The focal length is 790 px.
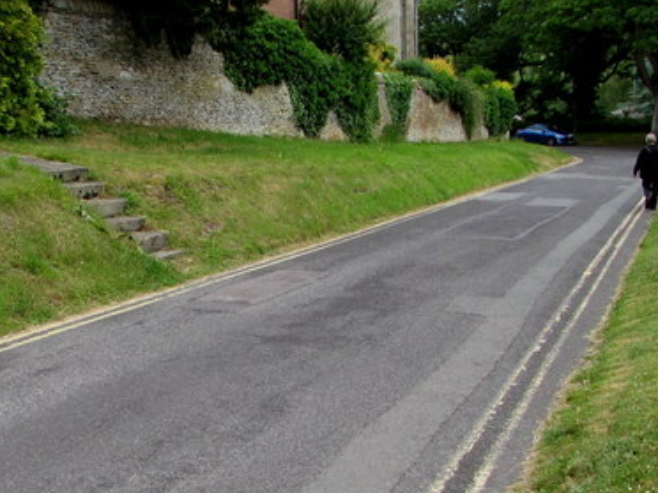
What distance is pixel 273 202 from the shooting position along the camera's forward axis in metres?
15.8

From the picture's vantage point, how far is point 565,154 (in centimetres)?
4479

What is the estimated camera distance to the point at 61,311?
929cm

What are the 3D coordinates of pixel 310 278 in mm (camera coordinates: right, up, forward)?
(-294, -470, 11620)

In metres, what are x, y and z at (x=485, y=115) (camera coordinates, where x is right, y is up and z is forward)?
(9.00, 7.60, 47.64)

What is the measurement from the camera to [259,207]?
15281 millimetres

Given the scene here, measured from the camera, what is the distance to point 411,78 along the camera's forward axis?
37477 mm

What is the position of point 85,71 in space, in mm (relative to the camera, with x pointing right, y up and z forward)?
(-6504, 4661, 20829)

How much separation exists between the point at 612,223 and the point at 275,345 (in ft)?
41.4

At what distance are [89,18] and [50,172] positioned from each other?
9.78 m

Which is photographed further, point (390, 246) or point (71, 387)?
point (390, 246)

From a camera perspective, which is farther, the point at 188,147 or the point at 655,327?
the point at 188,147

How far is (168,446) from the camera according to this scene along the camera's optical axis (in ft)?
18.1

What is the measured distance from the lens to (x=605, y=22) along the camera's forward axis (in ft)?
181

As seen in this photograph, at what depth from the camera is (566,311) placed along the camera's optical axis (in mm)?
10202

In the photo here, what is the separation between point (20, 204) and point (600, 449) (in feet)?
27.9

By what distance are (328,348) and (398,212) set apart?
1167cm

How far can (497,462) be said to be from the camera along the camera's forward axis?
18.4 feet

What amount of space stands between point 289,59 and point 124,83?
726 centimetres

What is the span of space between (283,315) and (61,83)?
44.7ft

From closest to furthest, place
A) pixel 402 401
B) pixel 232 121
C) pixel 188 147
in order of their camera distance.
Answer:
pixel 402 401
pixel 188 147
pixel 232 121

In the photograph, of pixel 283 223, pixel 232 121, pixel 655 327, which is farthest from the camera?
pixel 232 121

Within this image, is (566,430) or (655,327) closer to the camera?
(566,430)
